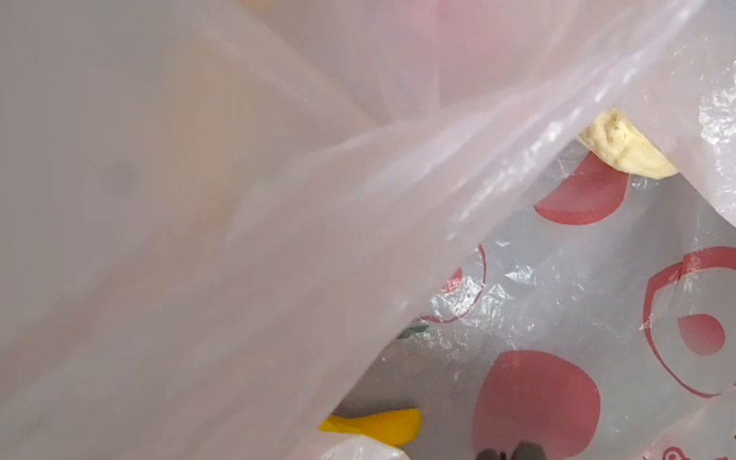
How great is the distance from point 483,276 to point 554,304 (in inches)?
1.56

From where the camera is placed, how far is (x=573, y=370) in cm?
25.5

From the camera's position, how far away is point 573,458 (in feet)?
0.803

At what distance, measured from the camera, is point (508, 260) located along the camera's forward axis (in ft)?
0.823

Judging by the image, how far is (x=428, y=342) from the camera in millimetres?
244

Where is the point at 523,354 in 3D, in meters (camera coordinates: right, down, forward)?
(0.073, 0.053, 0.252)

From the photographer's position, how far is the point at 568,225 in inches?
10.10

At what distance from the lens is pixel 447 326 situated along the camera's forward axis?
24.5 cm

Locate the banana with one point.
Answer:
[376, 428]

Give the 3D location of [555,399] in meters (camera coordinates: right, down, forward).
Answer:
(0.088, 0.073, 0.252)

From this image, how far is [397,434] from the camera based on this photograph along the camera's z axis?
0.770ft

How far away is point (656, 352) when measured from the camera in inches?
10.15
